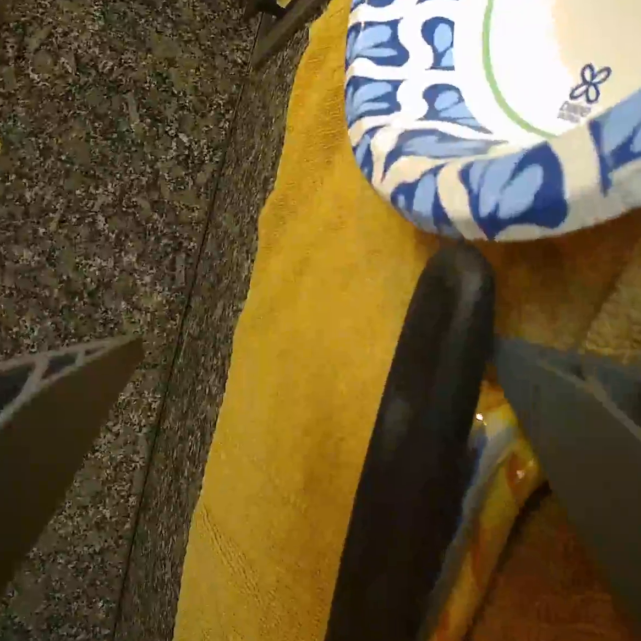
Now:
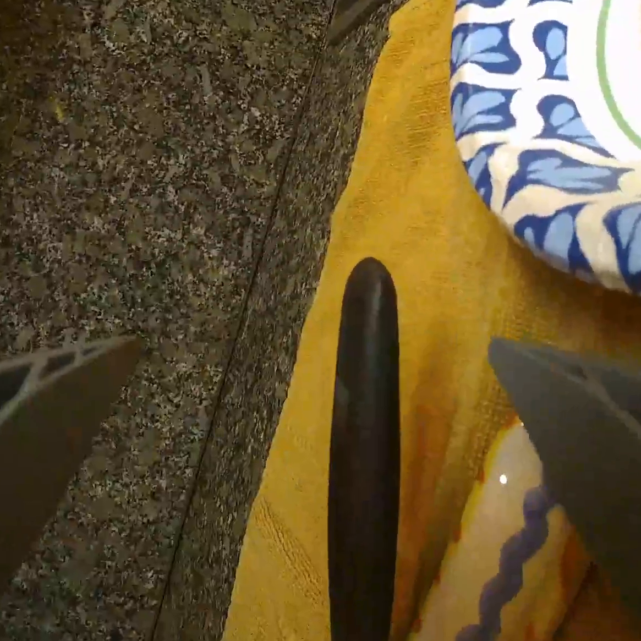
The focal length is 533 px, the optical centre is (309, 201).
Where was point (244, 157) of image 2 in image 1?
[173, 183]
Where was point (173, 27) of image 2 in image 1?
[98, 57]
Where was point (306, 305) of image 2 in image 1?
[233, 326]
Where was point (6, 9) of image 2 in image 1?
out of view
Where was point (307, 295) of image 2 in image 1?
[233, 317]
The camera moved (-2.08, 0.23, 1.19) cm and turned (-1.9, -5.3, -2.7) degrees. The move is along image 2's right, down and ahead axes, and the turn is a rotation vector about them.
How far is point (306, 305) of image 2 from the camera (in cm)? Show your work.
Same point in image 1: (233, 326)
Lens distortion: small
Without the rotation = (233, 326) rotated by (1.9, 5.3, 2.7) degrees = (278, 304)
Parallax in x = 278 - 306 = -28 px
Pixels from centre = 278 - 309 = -31 px
Depth = (focal length * move right - pixels from centre * move ahead) / parallax = (533 * (-2.08) - (-31) * 1.19) / (-28) = (-1108.64 - (-36.89)) / (-28) = -1071.75 / (-28) = 38.3 cm
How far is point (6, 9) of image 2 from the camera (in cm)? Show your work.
Same point in image 1: out of view, so can't triangulate
Depth: about 47.5 cm
